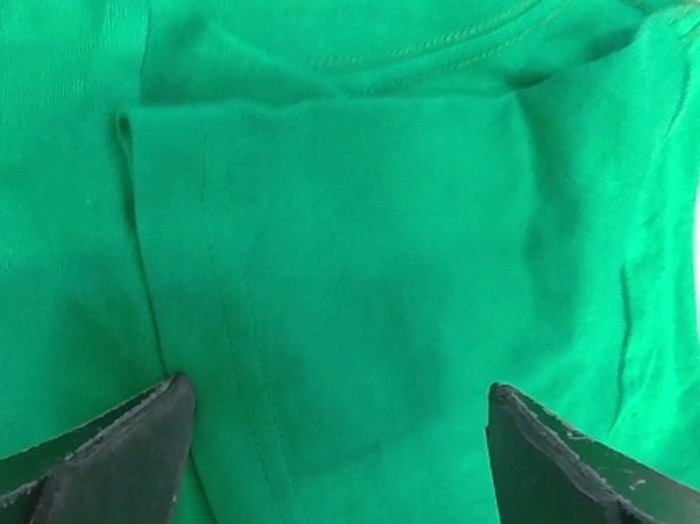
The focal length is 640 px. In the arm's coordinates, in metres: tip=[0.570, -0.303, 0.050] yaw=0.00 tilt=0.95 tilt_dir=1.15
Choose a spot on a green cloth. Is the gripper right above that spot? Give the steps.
Green cloth: at (356, 207)
Going straight down, the gripper lands at: (302, 383)
Gap right in the picture ≈ 0.014 m
Gap up in the picture ≈ 0.046 m
Picture right, in the arm's axes = (cos(yaw), sin(yaw)) = (cos(0.00), sin(0.00)) = (1.000, 0.000)
Picture up, in the arm's axes = (-sin(yaw), cos(yaw)) = (0.000, 1.000)
Move = gap right × picture right + gap up × picture up = 0.014 × (1.000, 0.000) + 0.046 × (0.000, 1.000) = (0.014, 0.046) m
New position = tip + move = (0.570, -0.303) + (0.014, 0.046) = (0.584, -0.257) m
Distance to move = √(0.014² + 0.046²) = 0.048 m
Lined up (within 0.02 m)? 0.048 ≥ 0.02, so no
